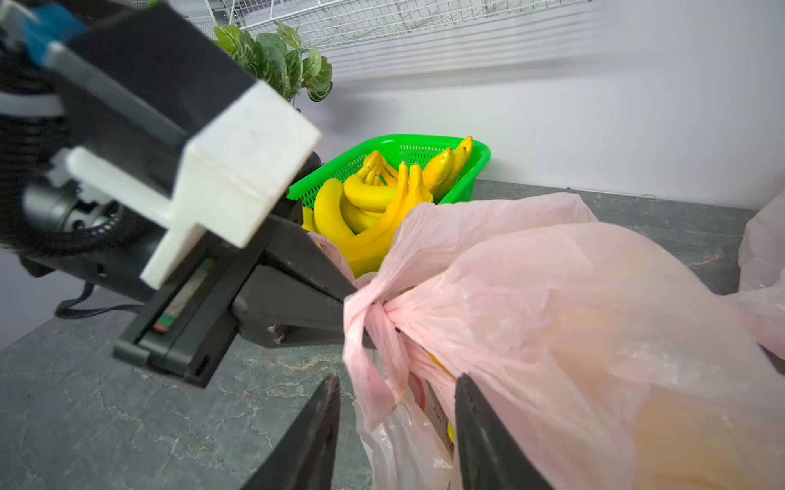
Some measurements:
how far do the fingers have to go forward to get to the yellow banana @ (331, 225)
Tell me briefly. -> Looking down the gripper's axis, the fingertips are behind the yellow banana @ (331, 225) by 26.4 cm.
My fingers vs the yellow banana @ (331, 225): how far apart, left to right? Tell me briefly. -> The lateral offset of the yellow banana @ (331, 225) from the gripper fingertips is 8.5 cm left.
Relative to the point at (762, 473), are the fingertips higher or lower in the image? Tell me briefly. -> The fingertips are higher in the image.
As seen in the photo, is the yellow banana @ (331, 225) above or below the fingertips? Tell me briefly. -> In the photo, the yellow banana @ (331, 225) is above the fingertips.
